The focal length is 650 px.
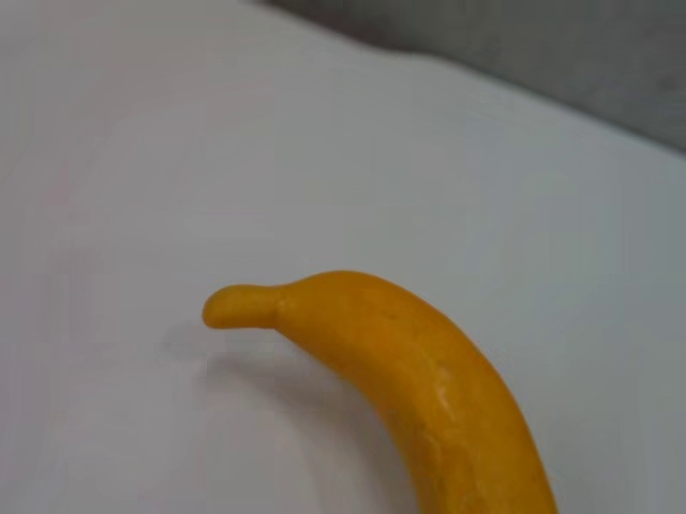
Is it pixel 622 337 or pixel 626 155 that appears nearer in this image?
pixel 622 337

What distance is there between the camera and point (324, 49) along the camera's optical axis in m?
0.43

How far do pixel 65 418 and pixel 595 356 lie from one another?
0.851 ft

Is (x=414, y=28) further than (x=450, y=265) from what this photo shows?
Yes

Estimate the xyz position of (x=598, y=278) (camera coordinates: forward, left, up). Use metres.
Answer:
(0.381, -0.145, -0.012)

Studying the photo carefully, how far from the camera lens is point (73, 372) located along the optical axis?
282mm

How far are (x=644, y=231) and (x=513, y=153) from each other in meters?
0.09

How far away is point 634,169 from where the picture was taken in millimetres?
440

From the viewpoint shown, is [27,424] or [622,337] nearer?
[27,424]

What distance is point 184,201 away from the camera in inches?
13.56

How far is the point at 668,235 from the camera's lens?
0.41m

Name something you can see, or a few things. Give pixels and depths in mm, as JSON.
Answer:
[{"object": "bench", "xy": [162, 161], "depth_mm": 356}]

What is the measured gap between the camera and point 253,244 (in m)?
0.34

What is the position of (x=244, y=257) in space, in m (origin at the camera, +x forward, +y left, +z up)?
(0.333, 0.054, 0.000)

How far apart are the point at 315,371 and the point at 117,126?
178 mm

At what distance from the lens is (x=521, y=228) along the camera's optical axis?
0.39 metres

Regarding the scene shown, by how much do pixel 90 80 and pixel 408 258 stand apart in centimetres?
20.8

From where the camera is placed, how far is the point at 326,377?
30.3 centimetres
